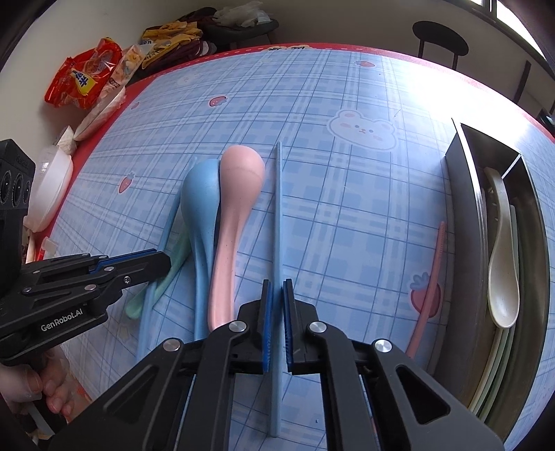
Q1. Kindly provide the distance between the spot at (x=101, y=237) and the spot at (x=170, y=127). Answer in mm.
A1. 168 mm

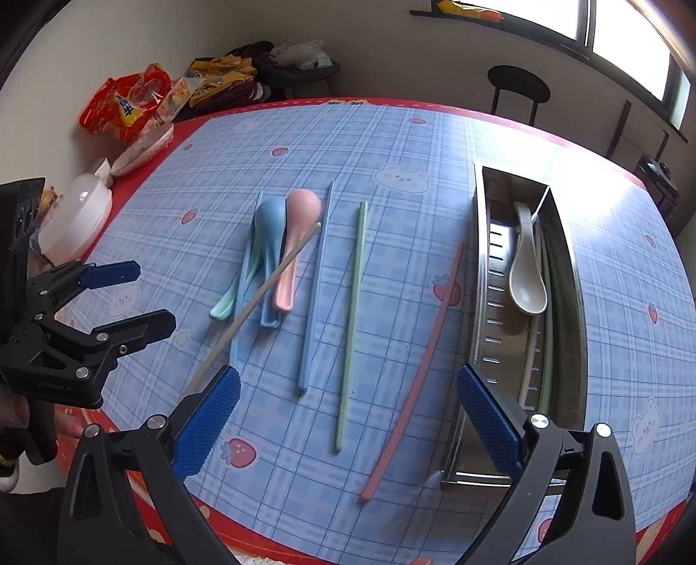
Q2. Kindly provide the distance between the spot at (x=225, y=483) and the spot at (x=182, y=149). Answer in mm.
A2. 591 mm

